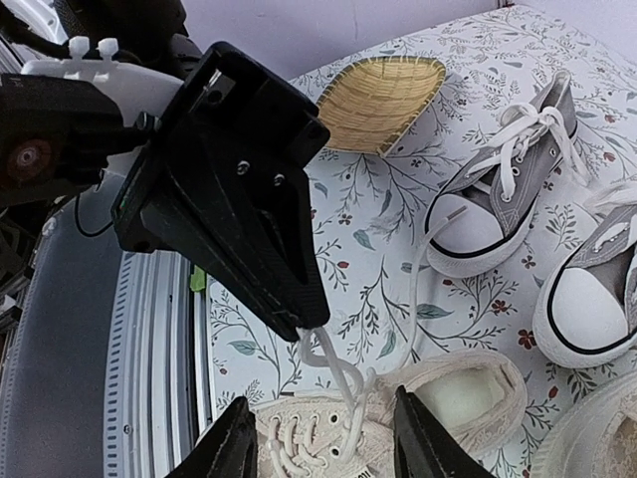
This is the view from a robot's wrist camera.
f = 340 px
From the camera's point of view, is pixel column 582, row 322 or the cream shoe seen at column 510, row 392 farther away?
Pixel column 582, row 322
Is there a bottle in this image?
No
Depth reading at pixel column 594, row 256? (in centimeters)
About 18.8 centimetres
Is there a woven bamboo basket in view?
Yes
